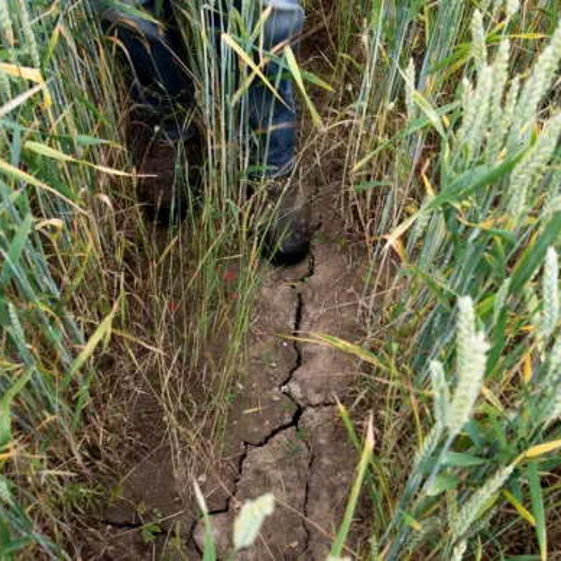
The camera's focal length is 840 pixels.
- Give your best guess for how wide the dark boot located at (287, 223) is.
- 0.3 feet
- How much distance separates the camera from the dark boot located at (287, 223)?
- 5.8 feet
